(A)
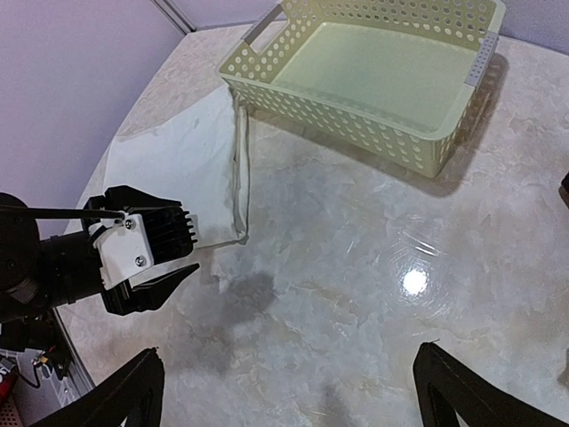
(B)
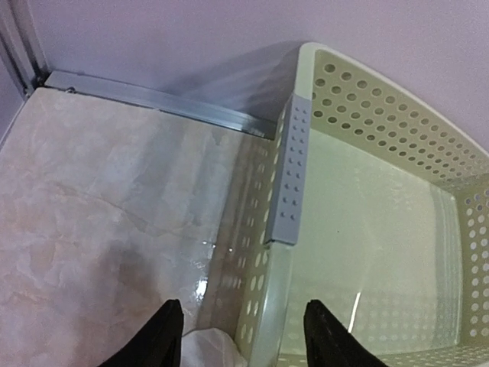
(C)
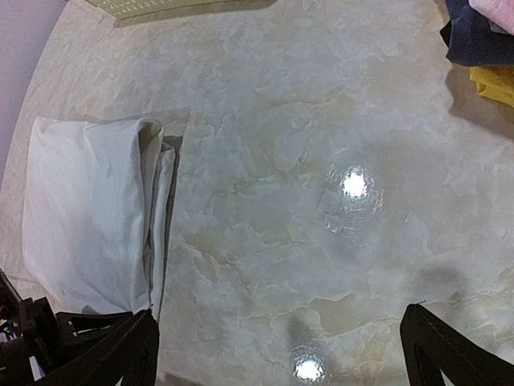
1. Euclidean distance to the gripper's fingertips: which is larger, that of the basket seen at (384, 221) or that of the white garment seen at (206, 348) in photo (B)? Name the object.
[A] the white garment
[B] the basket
[B]
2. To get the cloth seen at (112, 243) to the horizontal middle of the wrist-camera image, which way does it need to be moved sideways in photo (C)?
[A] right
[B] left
[A]
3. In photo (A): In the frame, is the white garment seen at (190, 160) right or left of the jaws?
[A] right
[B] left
[B]
